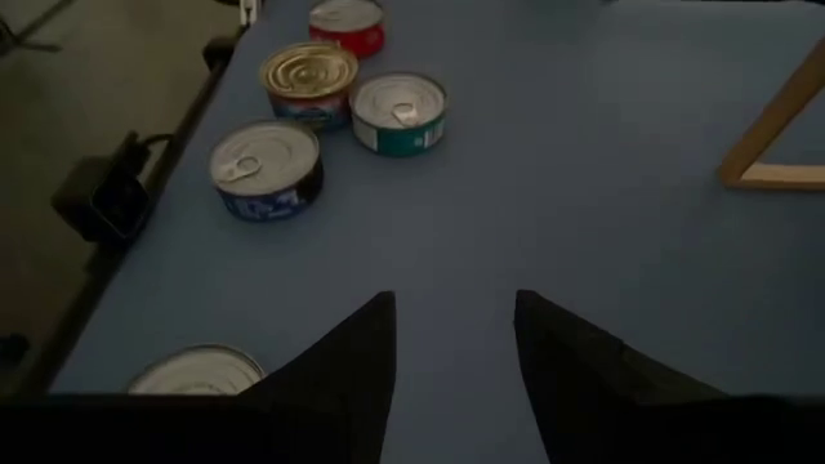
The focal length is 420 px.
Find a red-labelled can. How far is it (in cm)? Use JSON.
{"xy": [344, 19], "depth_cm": 45.2}
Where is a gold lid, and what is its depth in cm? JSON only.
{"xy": [311, 70], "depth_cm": 37.4}
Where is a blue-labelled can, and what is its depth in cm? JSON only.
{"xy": [264, 166], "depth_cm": 31.5}
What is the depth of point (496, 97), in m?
0.42
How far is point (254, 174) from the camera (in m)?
0.31
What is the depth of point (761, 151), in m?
0.32
